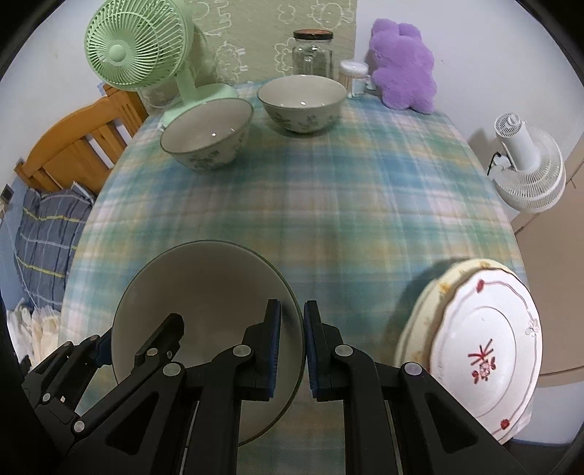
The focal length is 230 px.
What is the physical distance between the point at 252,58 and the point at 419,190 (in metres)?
0.455

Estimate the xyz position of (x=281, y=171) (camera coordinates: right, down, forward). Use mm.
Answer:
(-11, -102, 278)

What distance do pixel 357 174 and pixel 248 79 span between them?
1.297 feet

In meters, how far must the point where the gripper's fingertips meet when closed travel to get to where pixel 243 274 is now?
0.037

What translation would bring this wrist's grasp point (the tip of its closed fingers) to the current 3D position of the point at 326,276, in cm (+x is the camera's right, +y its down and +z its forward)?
(3.4, -1.1, 8.6)

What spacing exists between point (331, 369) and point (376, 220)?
7.96 inches

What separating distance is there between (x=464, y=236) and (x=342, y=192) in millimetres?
172

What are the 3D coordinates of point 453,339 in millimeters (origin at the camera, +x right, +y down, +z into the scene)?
(144, 78, 149)

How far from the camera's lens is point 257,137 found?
1.030 ft

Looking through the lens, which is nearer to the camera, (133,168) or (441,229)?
(441,229)

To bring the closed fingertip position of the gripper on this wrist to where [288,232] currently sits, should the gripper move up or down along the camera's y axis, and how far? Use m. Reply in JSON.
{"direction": "up", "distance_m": 0.055}

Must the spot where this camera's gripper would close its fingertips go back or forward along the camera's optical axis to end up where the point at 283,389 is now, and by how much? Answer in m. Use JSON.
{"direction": "back", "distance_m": 0.030}

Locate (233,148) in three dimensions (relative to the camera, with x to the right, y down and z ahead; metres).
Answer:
(-0.067, -0.120, 0.239)

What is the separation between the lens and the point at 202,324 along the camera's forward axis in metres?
0.149

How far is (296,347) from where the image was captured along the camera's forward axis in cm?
10.5

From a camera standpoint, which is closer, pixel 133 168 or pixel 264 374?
pixel 264 374

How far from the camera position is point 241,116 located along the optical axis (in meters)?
0.257

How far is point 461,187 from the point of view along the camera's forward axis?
25.8cm

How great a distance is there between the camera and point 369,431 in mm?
41

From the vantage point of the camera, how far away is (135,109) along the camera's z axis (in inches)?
16.03

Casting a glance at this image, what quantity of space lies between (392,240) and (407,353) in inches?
4.95

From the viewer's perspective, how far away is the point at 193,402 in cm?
6.4

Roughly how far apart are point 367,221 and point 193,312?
19.6cm

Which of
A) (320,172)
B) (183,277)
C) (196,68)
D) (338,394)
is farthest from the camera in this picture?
(196,68)

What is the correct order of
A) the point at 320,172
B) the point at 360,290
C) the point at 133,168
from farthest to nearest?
the point at 133,168
the point at 320,172
the point at 360,290

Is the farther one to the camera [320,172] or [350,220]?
[320,172]

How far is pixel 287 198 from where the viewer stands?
0.844 ft
